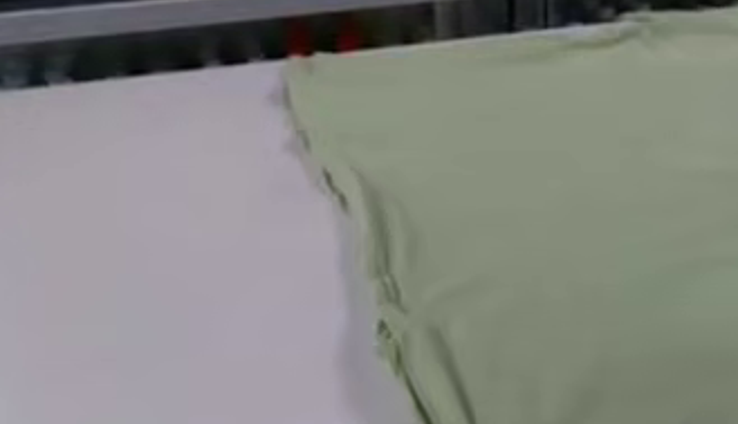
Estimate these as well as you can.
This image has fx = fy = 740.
range to the spot at pixel (75, 144):
497mm
the spot at pixel (321, 218) to the spot at pixel (622, 191) straight line:
165mm
Distance (the spot at pixel (647, 391), the spot at pixel (622, 299)):
59mm
lens-to-spot at pixel (321, 218) distance:
397mm
measured depth of the spot at pixel (335, 330):
317mm
Euclidean distance the spot at pixel (335, 330) to the spot at pixel (207, 108):
265mm
camera-to-spot at pixel (622, 191) distance:
398mm
farther from viewpoint the spot at pixel (622, 299) vs the spot at pixel (207, 108):
The spot at pixel (207, 108)
